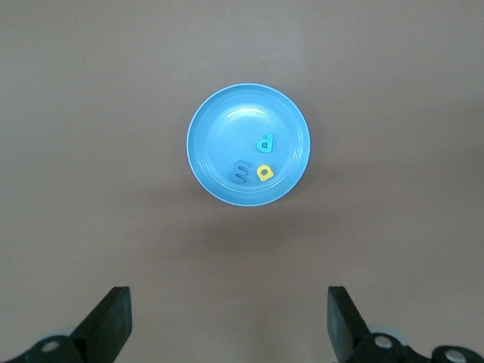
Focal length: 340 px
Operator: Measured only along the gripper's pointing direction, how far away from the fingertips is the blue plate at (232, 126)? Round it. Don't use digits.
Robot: thirty-nine centimetres
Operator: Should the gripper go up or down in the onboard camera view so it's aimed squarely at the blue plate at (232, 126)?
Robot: up
